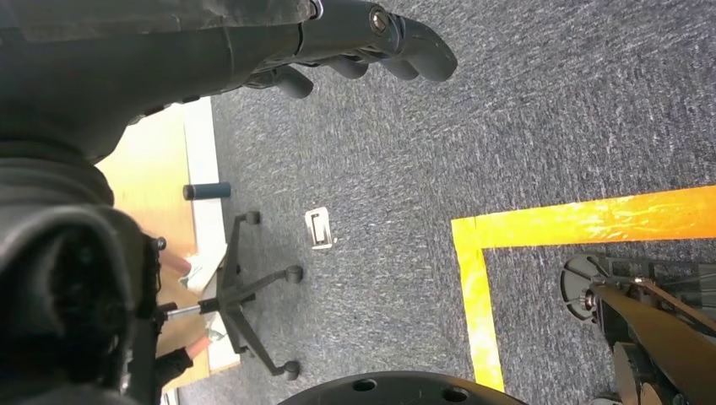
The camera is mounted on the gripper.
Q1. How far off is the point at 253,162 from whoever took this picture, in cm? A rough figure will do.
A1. roughly 130 centimeters

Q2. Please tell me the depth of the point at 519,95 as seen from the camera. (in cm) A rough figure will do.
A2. roughly 56 centimeters

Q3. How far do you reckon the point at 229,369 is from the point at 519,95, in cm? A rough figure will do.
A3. roughly 158 centimeters

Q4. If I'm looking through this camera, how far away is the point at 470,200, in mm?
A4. roughly 639 millimeters

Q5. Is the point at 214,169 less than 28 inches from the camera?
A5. nope

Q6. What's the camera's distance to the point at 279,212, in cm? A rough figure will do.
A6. roughly 118 centimeters

